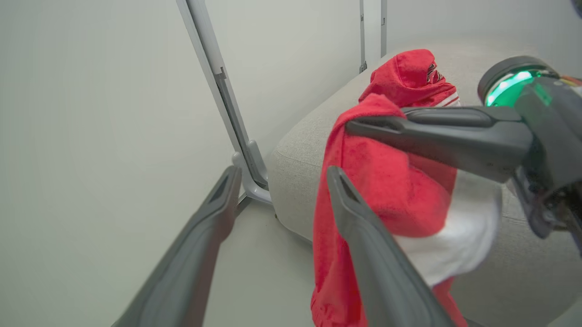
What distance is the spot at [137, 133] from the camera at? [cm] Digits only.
50.4

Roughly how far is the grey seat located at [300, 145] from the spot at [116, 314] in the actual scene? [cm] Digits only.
61.8

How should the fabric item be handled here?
Grip it gently by an edge and move it slowly so that it doesn't snag or slip.

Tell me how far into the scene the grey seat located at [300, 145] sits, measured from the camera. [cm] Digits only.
49.9

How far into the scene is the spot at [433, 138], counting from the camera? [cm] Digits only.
11.2

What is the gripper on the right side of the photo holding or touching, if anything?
It is holding a piece of red and white cloth.

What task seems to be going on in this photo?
Handling or folding a garment

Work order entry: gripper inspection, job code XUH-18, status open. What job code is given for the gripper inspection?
The job code for the gripper inspection is XUH-18.

